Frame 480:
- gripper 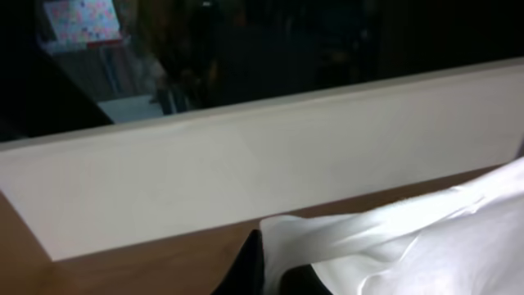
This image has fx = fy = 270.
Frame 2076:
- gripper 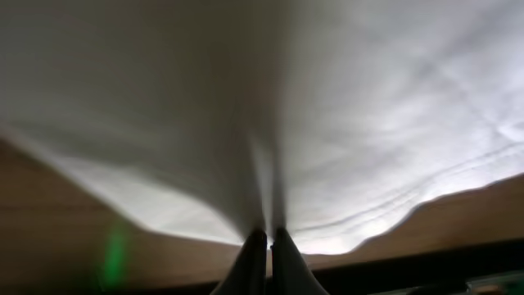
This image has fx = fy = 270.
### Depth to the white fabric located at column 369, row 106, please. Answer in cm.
7.5

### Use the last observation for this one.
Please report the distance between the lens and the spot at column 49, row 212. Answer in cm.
8.5

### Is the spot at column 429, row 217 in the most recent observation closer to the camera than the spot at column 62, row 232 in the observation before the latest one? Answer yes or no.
yes

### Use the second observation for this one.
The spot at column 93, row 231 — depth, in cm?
9.8

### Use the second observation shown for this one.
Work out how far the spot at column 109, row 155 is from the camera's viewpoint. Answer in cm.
7.1

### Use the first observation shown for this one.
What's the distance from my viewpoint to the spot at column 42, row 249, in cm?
76.5

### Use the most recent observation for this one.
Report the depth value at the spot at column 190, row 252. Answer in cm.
12.5

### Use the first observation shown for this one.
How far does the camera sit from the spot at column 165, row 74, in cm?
66.5

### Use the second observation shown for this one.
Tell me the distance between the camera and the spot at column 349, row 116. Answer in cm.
7.6

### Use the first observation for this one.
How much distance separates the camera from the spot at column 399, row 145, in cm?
85.3

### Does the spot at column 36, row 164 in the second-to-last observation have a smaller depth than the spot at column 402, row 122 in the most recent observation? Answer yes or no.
no

